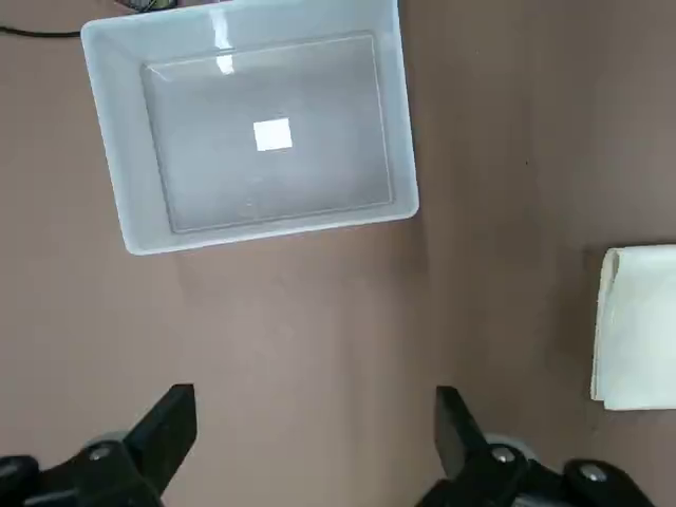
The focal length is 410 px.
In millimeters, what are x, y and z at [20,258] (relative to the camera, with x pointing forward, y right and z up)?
(541, -426, 1)

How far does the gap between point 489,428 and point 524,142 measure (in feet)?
1.30

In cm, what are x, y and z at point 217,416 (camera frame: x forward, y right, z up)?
(57.3, -17.2, -22.1)

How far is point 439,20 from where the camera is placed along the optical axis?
505 millimetres

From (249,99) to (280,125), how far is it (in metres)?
0.05

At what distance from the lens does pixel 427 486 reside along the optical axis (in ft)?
1.93

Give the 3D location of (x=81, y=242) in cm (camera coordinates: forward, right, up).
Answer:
(53.9, -34.2, 2.3)

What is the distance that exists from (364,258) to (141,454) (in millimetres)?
450

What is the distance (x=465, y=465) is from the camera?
0.10 metres

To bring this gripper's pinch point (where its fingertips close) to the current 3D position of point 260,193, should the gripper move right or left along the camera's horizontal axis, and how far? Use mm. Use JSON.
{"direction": "left", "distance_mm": 96}

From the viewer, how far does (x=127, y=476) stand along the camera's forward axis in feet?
0.28

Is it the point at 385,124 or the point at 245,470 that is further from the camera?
the point at 245,470

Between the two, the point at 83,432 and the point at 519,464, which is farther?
the point at 83,432

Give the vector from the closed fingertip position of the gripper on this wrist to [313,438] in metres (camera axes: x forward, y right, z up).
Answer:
(0.422, -0.029, -0.204)

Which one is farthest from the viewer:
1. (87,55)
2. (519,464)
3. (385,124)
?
(385,124)

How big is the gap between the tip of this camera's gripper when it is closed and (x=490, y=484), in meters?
0.08

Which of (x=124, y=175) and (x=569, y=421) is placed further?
(x=569, y=421)

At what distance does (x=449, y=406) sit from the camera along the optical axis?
123 millimetres

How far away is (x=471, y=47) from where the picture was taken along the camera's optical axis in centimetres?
50.9

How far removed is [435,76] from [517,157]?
0.15 metres

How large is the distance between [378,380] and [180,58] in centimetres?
49.4

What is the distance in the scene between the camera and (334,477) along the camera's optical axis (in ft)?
1.92

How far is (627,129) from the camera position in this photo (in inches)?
20.57

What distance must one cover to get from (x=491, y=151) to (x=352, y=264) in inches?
9.13

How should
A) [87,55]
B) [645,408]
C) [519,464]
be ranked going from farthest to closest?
[645,408] → [87,55] → [519,464]

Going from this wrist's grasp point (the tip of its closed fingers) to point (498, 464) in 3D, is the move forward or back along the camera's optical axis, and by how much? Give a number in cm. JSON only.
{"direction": "back", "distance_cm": 6.4}

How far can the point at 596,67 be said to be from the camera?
0.51 metres
